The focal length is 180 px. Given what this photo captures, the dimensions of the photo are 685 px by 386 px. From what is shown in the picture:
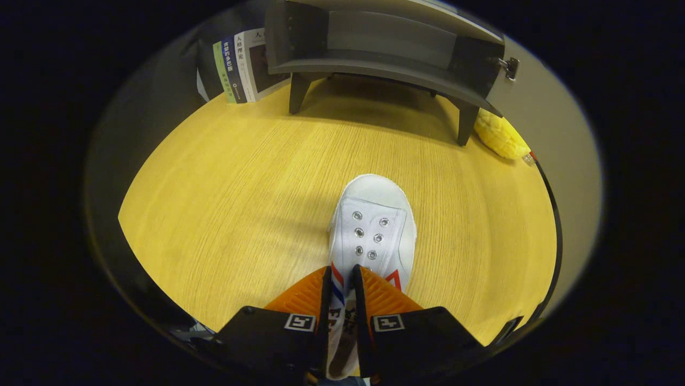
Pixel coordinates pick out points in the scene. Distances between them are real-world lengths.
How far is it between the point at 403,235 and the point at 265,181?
17.4 cm

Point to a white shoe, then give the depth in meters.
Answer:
(373, 230), 0.145 meters

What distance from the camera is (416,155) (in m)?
0.241

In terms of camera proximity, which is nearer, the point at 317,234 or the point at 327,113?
the point at 317,234

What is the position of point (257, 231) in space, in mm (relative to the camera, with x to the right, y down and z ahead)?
(-94, 48, 176)

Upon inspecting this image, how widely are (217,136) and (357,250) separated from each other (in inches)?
13.24

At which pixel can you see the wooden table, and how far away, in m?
(240, 203), 0.193 m

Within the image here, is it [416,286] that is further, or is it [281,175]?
[281,175]

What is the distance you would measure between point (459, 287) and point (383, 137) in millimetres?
261

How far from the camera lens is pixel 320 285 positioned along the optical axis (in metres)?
0.109

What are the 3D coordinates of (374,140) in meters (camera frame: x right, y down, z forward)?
(0.047, -0.091, 0.252)

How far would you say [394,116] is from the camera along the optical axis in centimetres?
29.5

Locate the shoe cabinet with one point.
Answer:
(374, 58)

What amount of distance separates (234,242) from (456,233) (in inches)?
10.37

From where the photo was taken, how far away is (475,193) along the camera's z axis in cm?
21.1

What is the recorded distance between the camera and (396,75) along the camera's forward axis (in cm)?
17.4

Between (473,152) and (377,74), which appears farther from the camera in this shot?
(473,152)

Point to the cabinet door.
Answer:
(541, 106)

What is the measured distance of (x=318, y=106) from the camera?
0.300 m

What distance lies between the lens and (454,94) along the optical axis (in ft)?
0.557

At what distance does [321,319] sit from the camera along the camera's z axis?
0.071 meters
